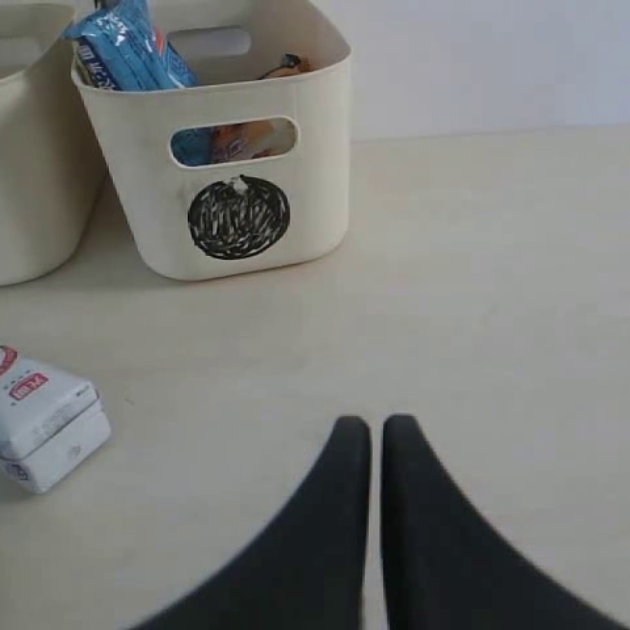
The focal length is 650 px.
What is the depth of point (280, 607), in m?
0.062
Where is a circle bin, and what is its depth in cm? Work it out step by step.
Position in the image: (298, 219)
Opposite edges: (99, 139), (348, 139)
Size in pixels = 348 − 99 = 249 px
Real size ≈ 15.7 cm
Distance = focal length × real size / size in pixels = 650 × 15.7 / 249 = 41.0 cm
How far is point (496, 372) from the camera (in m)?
0.389
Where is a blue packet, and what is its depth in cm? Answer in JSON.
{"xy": [122, 53], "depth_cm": 41.7}
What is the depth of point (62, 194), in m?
0.470
